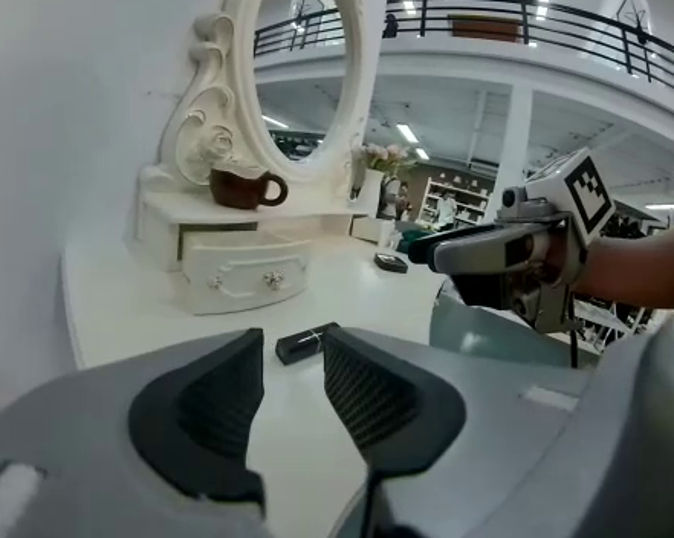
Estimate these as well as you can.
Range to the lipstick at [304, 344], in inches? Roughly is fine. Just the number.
9
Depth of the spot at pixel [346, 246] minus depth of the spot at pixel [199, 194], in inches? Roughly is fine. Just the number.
12
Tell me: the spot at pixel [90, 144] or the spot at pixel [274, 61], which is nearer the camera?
spot at pixel [90, 144]
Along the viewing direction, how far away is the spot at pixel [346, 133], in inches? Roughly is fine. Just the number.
27
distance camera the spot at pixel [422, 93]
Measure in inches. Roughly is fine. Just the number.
110
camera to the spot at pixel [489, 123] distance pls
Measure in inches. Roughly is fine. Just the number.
120
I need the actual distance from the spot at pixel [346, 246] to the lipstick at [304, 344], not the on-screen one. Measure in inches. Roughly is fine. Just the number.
17
